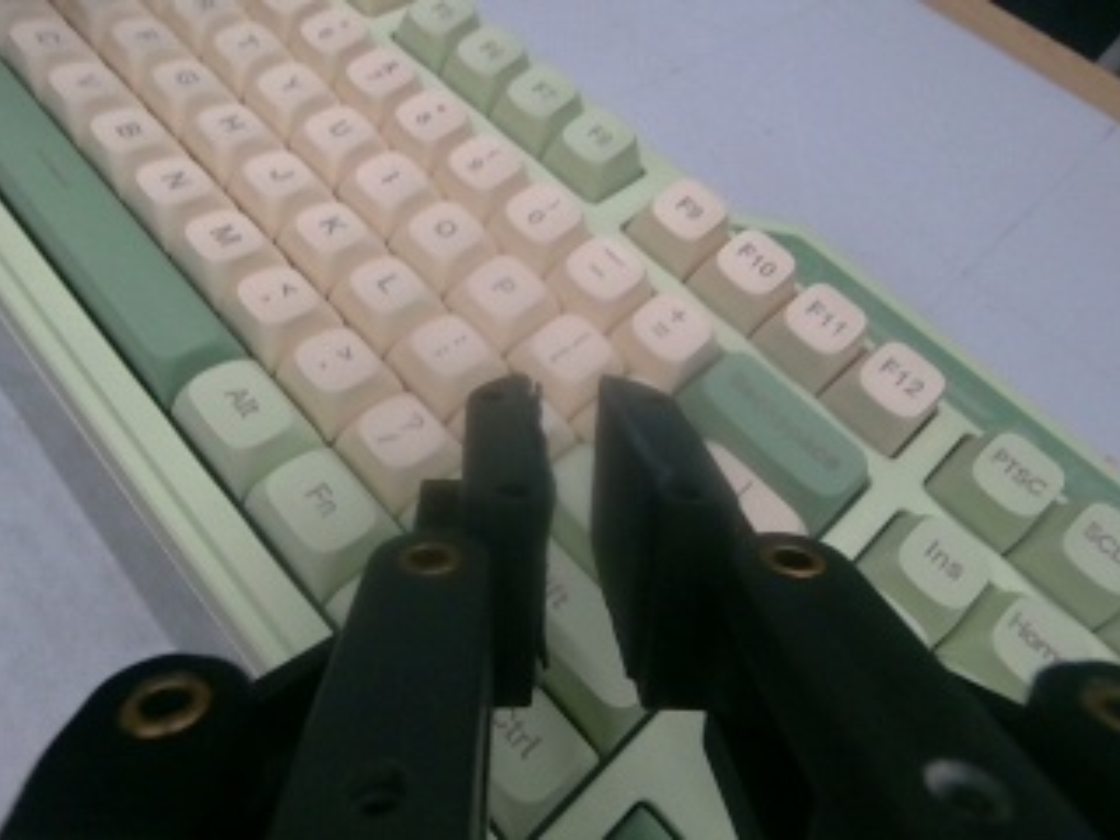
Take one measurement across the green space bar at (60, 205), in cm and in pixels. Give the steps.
Physical span ≈ 1.7 cm
Opposite edges: (28, 232), (96, 176)
Span in the image = √((96 − 28)² + (232 − 176)²) = 88 px
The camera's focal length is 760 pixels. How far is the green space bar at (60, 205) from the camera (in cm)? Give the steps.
Depth = focal length × physical span / span in the image = 760 × 1.7 / 88 = 14.7 cm
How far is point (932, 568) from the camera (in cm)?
13.1
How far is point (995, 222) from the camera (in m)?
0.254
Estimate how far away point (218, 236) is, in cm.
15.1
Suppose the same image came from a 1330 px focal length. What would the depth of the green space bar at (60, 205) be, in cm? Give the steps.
Depth = focal length × physical span / span in the image = 1330 × 1.7 / 88 = 25.7 cm
